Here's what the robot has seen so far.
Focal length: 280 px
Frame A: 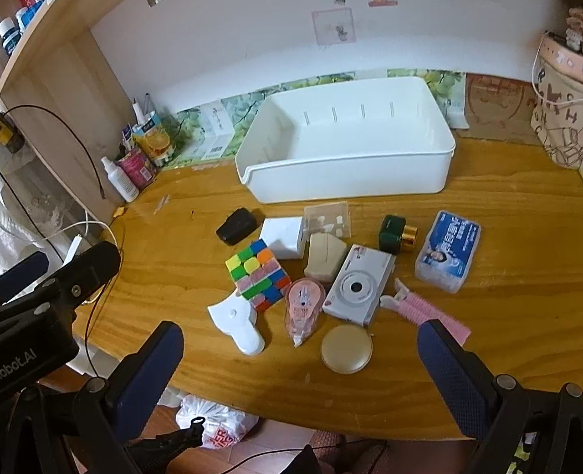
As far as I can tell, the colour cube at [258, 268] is 31.3 cm from the camera.
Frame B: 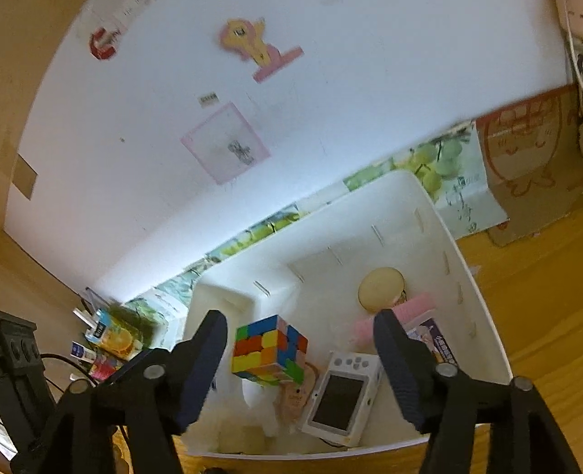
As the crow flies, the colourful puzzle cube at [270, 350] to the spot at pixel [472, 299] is 18.0 cm.
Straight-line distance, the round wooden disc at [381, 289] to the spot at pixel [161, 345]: 46.2 cm.
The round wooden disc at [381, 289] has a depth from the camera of 28.1 cm.
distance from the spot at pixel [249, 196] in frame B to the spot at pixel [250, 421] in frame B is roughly 25.4 cm
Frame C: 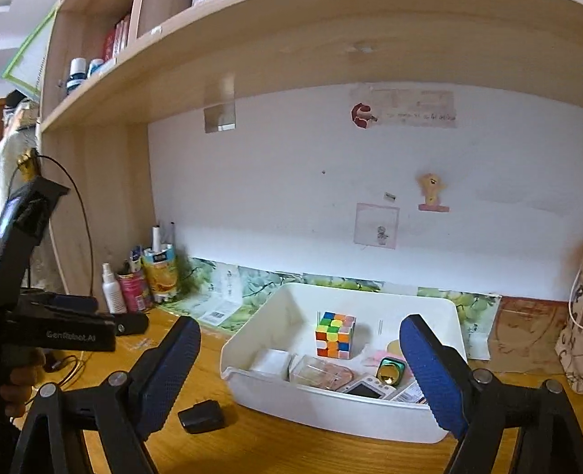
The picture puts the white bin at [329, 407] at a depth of 27.1 cm.
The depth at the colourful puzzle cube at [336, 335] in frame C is 41.4 cm.
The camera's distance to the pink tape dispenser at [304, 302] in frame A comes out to 31.2 cm.
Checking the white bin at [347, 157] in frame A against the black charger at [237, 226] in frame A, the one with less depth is the white bin.
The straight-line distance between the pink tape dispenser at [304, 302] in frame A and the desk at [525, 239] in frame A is 30.7 cm.
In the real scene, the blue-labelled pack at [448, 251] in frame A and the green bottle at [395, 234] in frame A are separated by 6.5 cm, point to point.
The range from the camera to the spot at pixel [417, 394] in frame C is 29.5 cm.
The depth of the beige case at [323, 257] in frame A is 33.3 cm.
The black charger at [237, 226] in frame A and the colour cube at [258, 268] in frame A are 11.9 cm apart.
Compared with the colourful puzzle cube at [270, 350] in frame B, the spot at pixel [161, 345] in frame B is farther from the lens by 26.0 cm.
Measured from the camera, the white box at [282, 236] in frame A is 36.2 cm away.
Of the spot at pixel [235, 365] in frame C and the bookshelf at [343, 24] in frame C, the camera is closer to the bookshelf at [343, 24] in frame C.
